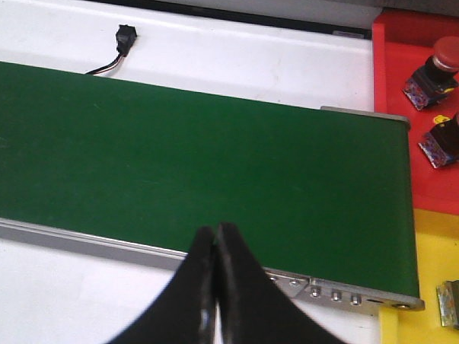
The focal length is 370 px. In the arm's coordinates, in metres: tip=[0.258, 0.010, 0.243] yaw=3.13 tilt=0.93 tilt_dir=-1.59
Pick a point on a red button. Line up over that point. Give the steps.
Red button: at (446, 47)
Where the gripper would land: (220, 330)
Error right in the picture ≈ 0.220 m
Error up in the picture ≈ 0.242 m
Picture right, in the arm's axes = (cos(yaw), sin(yaw)) = (cos(3.13), sin(3.13)) = (-1.000, 0.012)
Picture up, in the arm's axes = (-sin(yaw), cos(yaw)) = (-0.012, -1.000)
Move = error right · picture right + error up · picture up = 0.220 · (-1.000, 0.012) + 0.242 · (-0.012, -1.000) = (-0.223, -0.239) m
Target = tip + move = (0.258, 0.010) + (-0.223, -0.239) = (0.035, -0.229) m
Length of the move = √((-0.223)² + (-0.239)²) = 0.327 m
Already lined up (within 0.02 m)? 0.327 ≥ 0.02, so no
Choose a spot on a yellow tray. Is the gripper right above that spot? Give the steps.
Yellow tray: at (436, 229)
Where the gripper would land: (220, 330)
Error right in the picture ≈ 0.196 m
Error up in the picture ≈ 0.088 m
Picture right, in the arm's axes = (cos(yaw), sin(yaw)) = (cos(3.13), sin(3.13)) = (-1.000, 0.012)
Picture up, in the arm's axes = (-sin(yaw), cos(yaw)) = (-0.012, -1.000)
Move = error right · picture right + error up · picture up = 0.196 · (-1.000, 0.012) + 0.088 · (-0.012, -1.000) = (-0.197, -0.086) m
Target = tip + move = (0.258, 0.010) + (-0.197, -0.086) = (0.061, -0.076) m
Length of the move = √((-0.197)² + (-0.086)²) = 0.215 m
Lined up (within 0.02 m)? 0.215 ≥ 0.02, so no
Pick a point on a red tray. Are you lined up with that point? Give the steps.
Red tray: at (406, 36)
Where the gripper would land: (220, 330)
Error right in the picture ≈ 0.229 m
Error up in the picture ≈ 0.326 m
Picture right, in the arm's axes = (cos(yaw), sin(yaw)) = (cos(3.13), sin(3.13)) = (-1.000, 0.012)
Picture up, in the arm's axes = (-sin(yaw), cos(yaw)) = (-0.012, -1.000)
Move = error right · picture right + error up · picture up = 0.229 · (-1.000, 0.012) + 0.326 · (-0.012, -1.000) = (-0.233, -0.323) m
Target = tip + move = (0.258, 0.010) + (-0.233, -0.323) = (0.025, -0.313) m
Length of the move = √((-0.233)² + (-0.323)²) = 0.398 m
Lined up (within 0.02 m)? 0.398 ≥ 0.02, so no
